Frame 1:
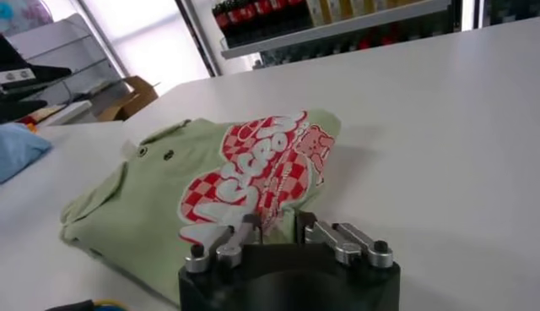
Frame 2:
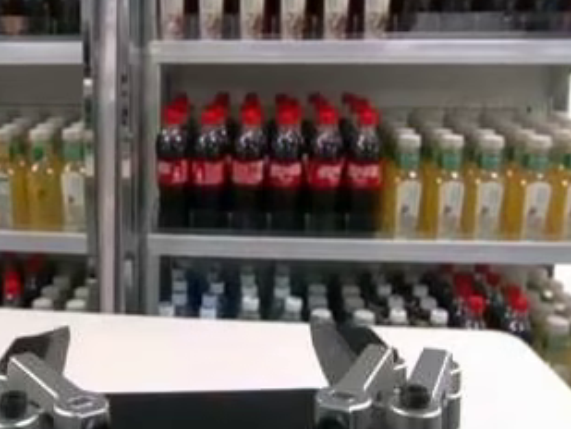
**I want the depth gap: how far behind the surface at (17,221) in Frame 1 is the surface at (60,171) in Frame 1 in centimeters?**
11

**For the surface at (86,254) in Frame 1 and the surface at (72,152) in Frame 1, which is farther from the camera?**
surface at (72,152) in Frame 1

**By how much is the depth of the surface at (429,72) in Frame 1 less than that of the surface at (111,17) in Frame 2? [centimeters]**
61

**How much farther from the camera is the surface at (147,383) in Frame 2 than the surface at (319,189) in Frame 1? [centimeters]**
25

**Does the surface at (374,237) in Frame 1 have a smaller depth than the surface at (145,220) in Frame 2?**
yep

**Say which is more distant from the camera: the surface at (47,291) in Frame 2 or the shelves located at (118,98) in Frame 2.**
surface at (47,291) in Frame 2

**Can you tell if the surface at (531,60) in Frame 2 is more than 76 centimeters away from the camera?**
yep

